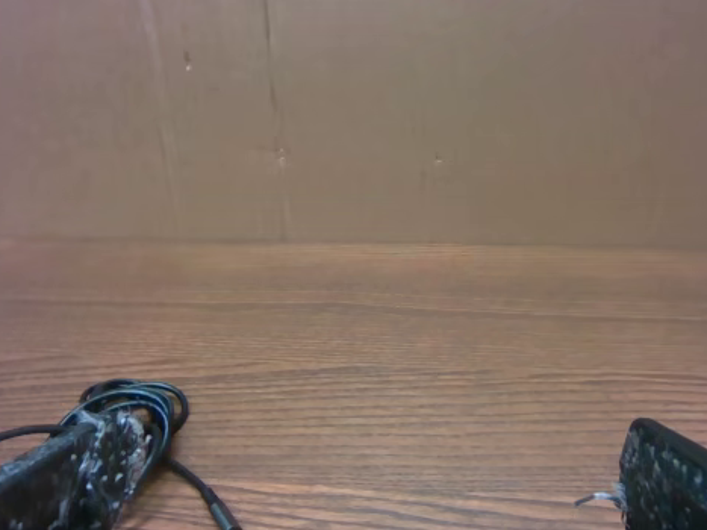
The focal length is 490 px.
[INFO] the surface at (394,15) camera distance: 53cm
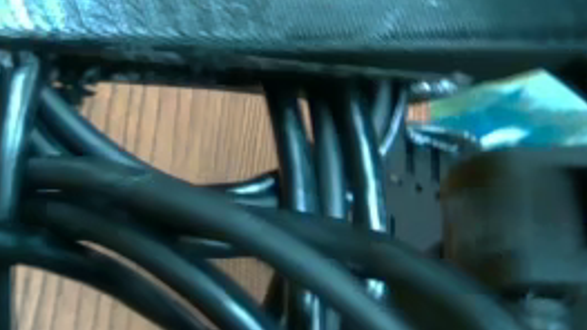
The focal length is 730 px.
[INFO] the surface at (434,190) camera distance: 49cm
